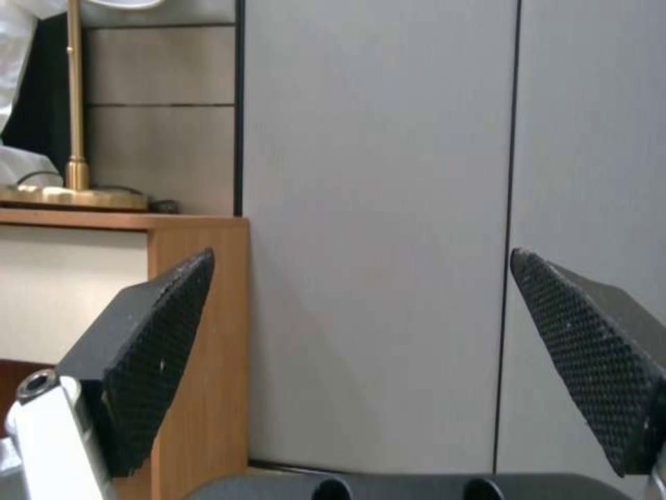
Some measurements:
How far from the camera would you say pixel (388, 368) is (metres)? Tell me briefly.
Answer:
From the lens, pixel (388, 368) is about 0.674 m away.
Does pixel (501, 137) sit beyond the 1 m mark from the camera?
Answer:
no
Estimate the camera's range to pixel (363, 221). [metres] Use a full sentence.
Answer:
Relative to the camera, pixel (363, 221) sits at a depth of 0.657 m.
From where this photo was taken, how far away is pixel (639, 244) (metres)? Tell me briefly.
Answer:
The depth at pixel (639, 244) is 0.557 m.
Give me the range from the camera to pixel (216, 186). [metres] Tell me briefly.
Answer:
From the lens, pixel (216, 186) is about 0.717 m away.
